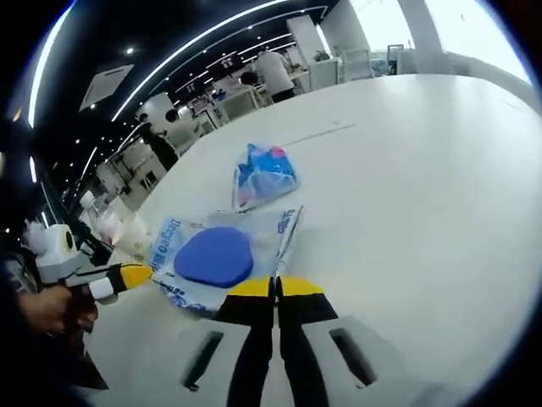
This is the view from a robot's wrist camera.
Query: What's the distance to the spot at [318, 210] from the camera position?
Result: Roughly 8 in from the viewpoint.
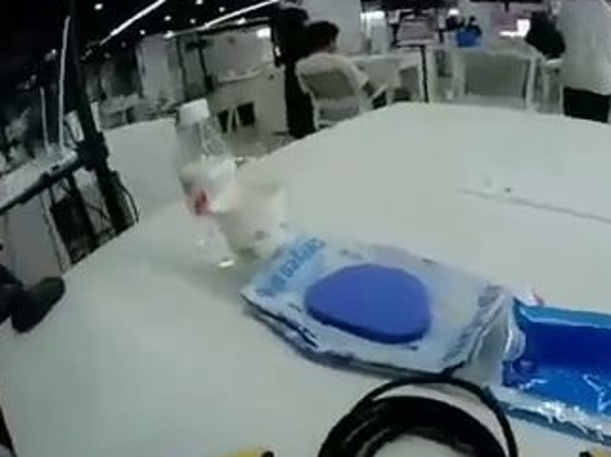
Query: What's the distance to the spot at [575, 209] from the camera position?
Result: Roughly 16 in from the viewpoint.
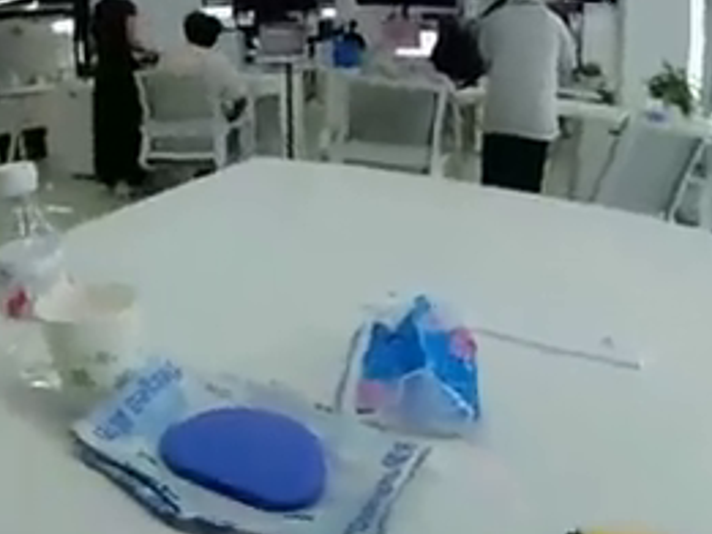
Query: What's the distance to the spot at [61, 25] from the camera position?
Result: Roughly 199 in from the viewpoint.
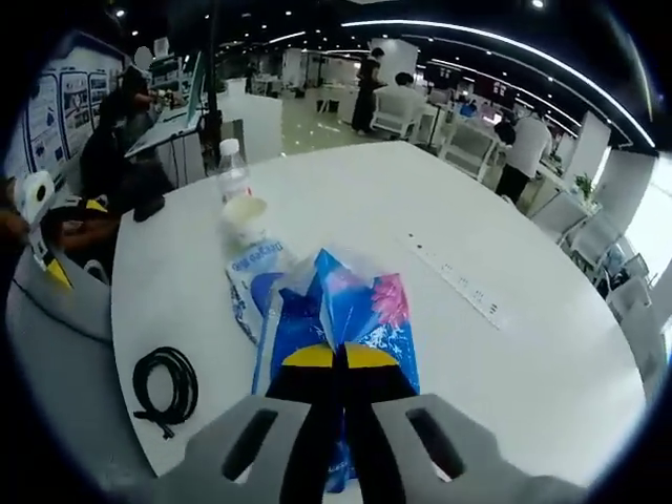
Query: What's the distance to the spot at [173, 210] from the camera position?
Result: Roughly 17 in from the viewpoint.
